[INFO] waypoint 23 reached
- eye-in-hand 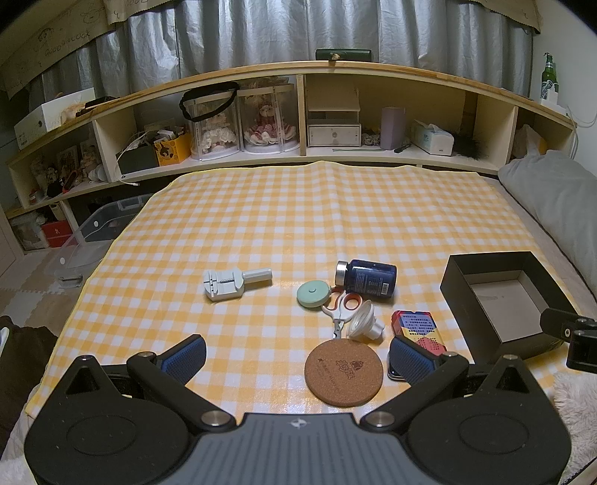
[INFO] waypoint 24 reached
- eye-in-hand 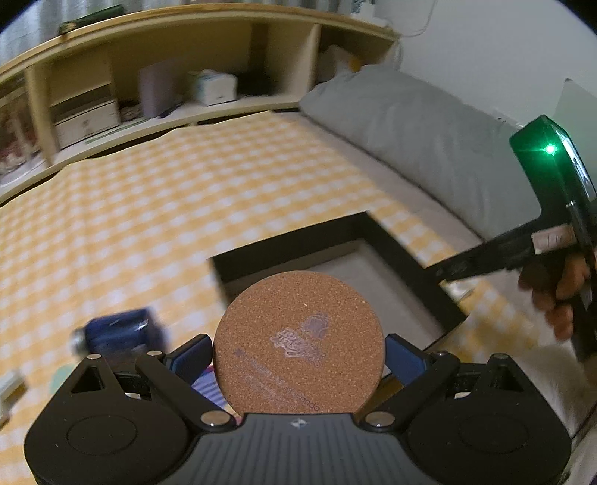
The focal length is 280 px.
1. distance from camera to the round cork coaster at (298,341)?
125 millimeters
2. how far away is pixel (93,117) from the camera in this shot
458 millimeters
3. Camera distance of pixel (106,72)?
409 millimeters
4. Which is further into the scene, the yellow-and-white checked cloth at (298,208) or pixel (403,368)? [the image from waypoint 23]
The yellow-and-white checked cloth at (298,208)
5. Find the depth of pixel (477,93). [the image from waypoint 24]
561 millimeters
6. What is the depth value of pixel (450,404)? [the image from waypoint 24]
60 millimeters
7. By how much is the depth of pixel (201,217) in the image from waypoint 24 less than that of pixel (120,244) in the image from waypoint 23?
140 millimeters
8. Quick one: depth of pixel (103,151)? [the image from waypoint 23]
724 millimeters
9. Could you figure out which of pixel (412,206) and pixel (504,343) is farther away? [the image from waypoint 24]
Pixel (412,206)
